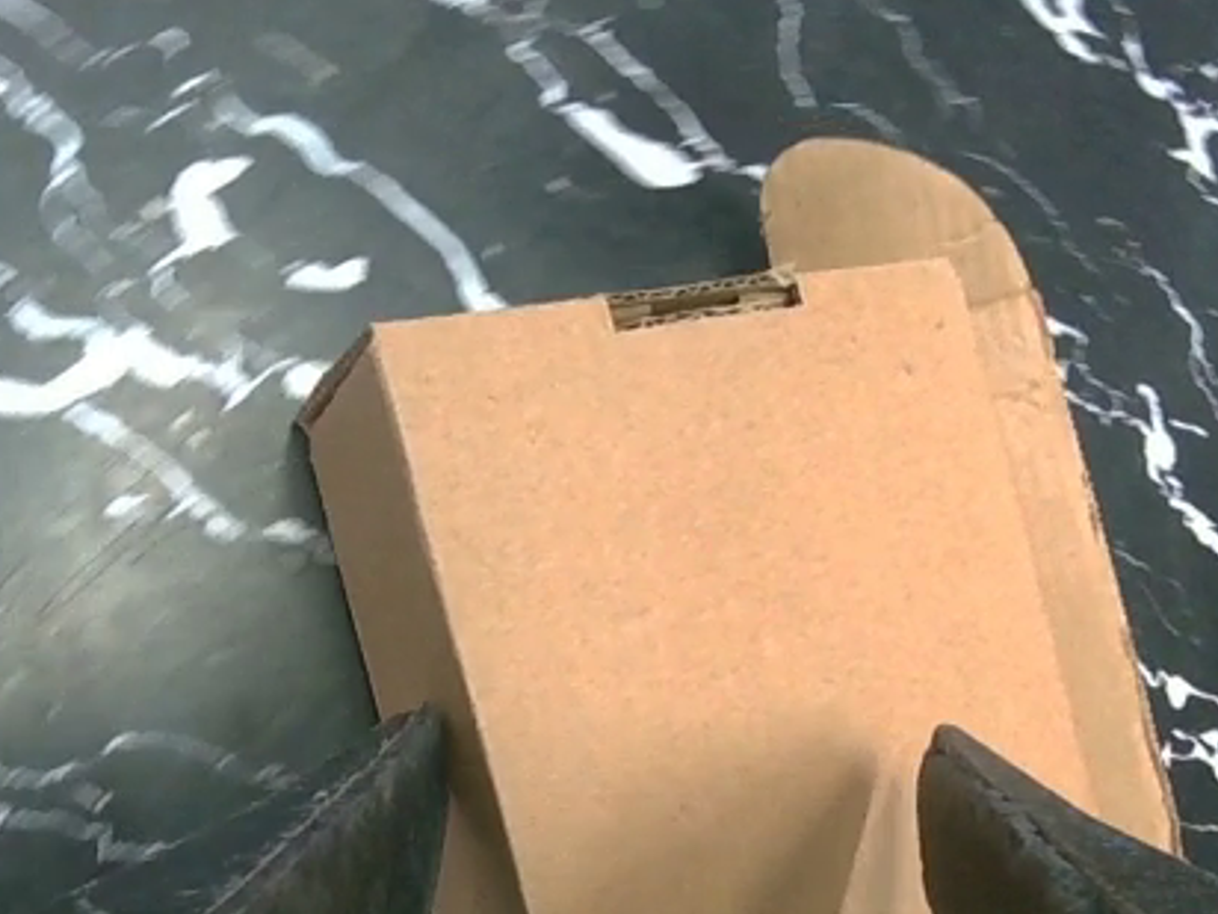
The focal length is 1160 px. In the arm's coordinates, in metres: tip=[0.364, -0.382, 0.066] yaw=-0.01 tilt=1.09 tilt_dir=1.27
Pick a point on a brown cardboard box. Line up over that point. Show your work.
Brown cardboard box: pixel (690, 542)
Where the gripper would land: (676, 755)
Gap right in the picture ≈ -0.002 m
Gap up in the picture ≈ 0.026 m
Picture right, in the arm's axes = (cos(yaw), sin(yaw)) = (cos(-0.01), sin(-0.01)) = (1.000, -0.010)
Picture up, in the arm's axes = (-sin(yaw), cos(yaw)) = (0.010, 1.000)
Move = gap right × picture right + gap up × picture up = -0.002 × (1.000, -0.010) + 0.026 × (0.010, 1.000) = (-0.002, 0.026) m
New position = tip + move = (0.364, -0.382) + (-0.002, 0.026) = (0.362, -0.356) m
Distance to move = √((-0.002)² + 0.026²) = 0.026 m
Lined up to begin with (within 0.02 m)? 0.026 ≥ 0.02, so no
